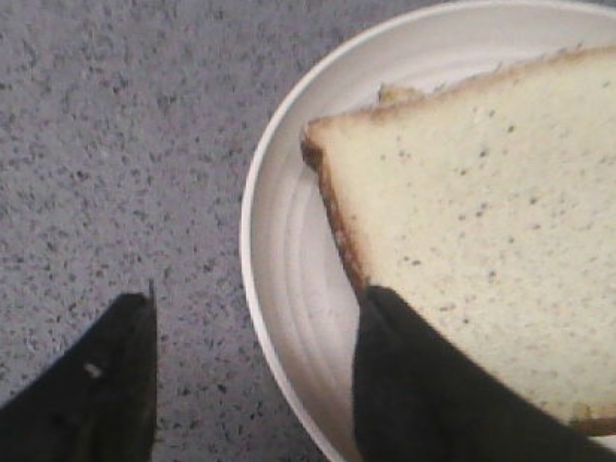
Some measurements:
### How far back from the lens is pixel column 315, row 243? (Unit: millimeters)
249mm

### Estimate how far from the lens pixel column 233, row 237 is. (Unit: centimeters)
25.4cm

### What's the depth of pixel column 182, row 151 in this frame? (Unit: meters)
0.268m

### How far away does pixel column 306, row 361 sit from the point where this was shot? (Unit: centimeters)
23.5cm

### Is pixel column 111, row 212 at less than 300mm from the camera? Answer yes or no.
yes

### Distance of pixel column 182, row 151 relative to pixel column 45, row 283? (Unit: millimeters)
68mm

